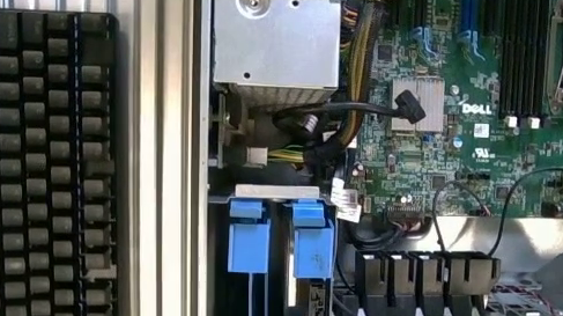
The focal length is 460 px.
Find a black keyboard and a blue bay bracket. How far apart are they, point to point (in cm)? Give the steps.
Black keyboard: at (29, 81), depth ≈ 33.9 cm
Blue bay bracket: at (315, 240), depth ≈ 24.4 cm
Gap across the image ≈ 24.1 cm
Depth gap = 33.9 - 24.4 = 9.5 cm
Straight-line distance = √(gap across the image² + depth gap²) = √(24.1² + 9.5²) = 25.9 cm
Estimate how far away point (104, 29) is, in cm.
34.8
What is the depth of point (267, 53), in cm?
22.6
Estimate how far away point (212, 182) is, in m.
0.244
